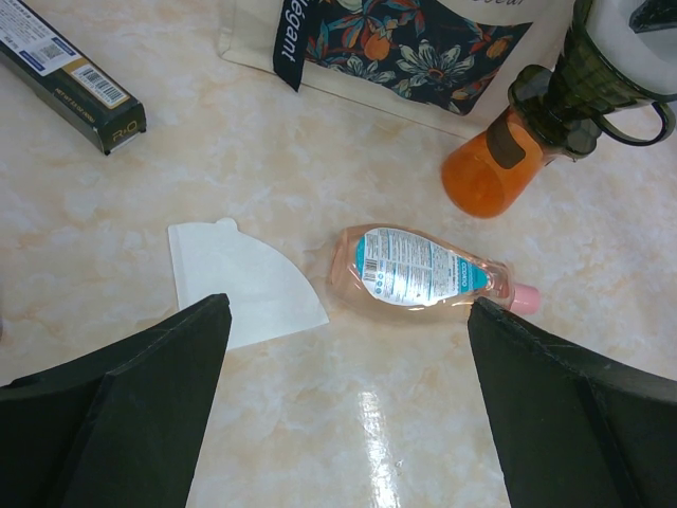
Input: Gripper needs to go left or right to reach the small pink bottle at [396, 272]? Answer in JSON.
Output: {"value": "right"}
